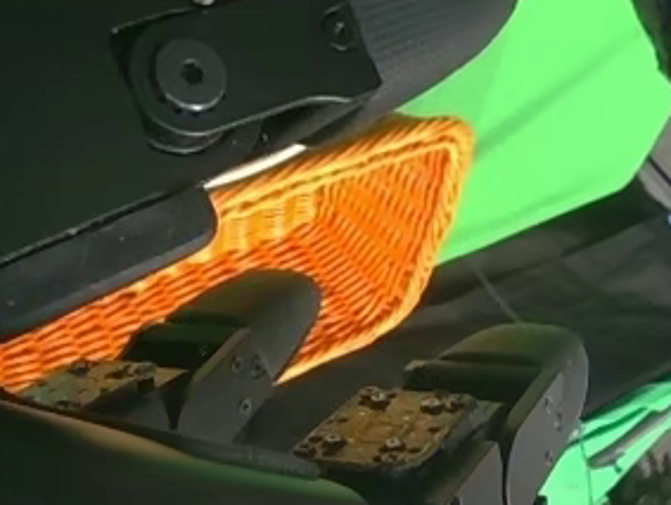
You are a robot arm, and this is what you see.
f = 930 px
Prompt: How far does the surface at 506,271 lie from the point of view of this shot? Reply in plain English.
Response: The distance from the camera to the surface at 506,271 comes out to 114.8 centimeters.

Prompt: Less than 170 centimeters from the camera: is that where the surface at 662,271 is?
Response: Yep.

Prompt: How much farther from the viewer is the surface at 487,276 than the surface at 276,10? Reply in plain English.
Response: In this image, the surface at 487,276 is behind the surface at 276,10 by roughly 105.7 centimeters.

Prompt: In terms of depth, which comes first from the camera: the surface at 572,114 or the surface at 250,205? Reply in plain English.
Response: Of the surface at 572,114 and the surface at 250,205, the one in front from the camera's view is the surface at 250,205.

Prompt: From where this photo was taken, how far away is the surface at 432,231? Reply in plain English.
Response: From where the picture was taken, the surface at 432,231 is about 51.9 centimeters away.

